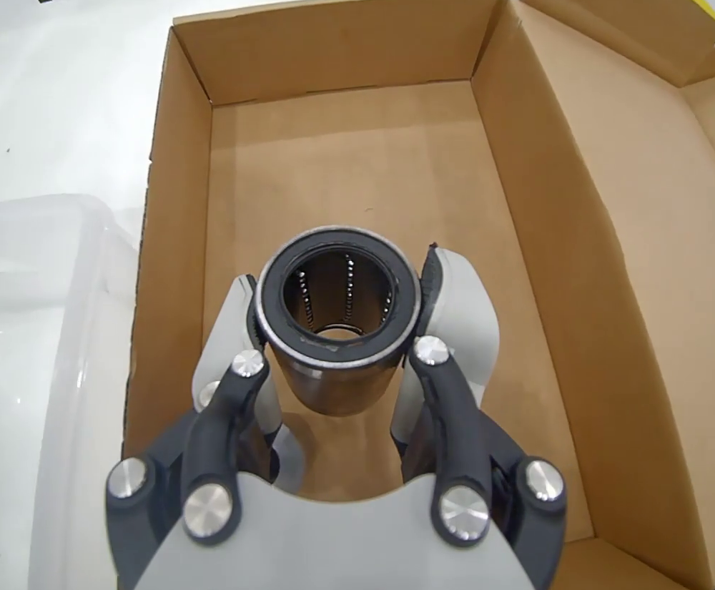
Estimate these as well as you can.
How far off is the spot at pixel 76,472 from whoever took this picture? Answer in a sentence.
The spot at pixel 76,472 has a depth from the camera of 101 mm.
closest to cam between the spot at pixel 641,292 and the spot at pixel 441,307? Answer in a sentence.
Of the spot at pixel 641,292 and the spot at pixel 441,307, nearest the camera position is the spot at pixel 441,307.
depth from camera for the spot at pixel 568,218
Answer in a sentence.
The distance between the camera and the spot at pixel 568,218 comes out to 169 mm.
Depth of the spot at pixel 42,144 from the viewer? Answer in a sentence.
The distance between the camera and the spot at pixel 42,144 comes out to 250 mm.
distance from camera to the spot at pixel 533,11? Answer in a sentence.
The spot at pixel 533,11 is at a depth of 194 mm.
